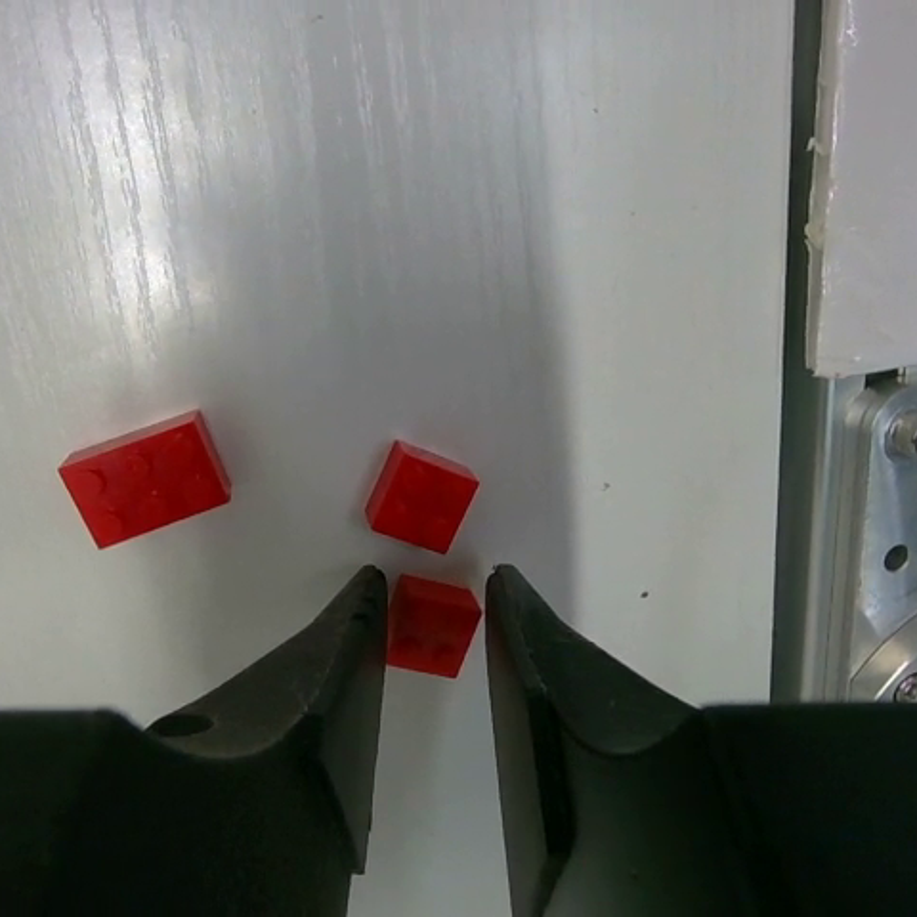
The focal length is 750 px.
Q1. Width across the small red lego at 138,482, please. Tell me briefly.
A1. Edge to edge, the small red lego at 138,482 spans 1.6 cm.

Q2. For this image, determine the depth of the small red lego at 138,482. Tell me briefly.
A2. The estimated depth of the small red lego at 138,482 from the camera is 12.6 cm.

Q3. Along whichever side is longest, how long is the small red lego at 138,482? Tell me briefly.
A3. Tip to tip, the small red lego at 138,482 measures about 2.5 cm.

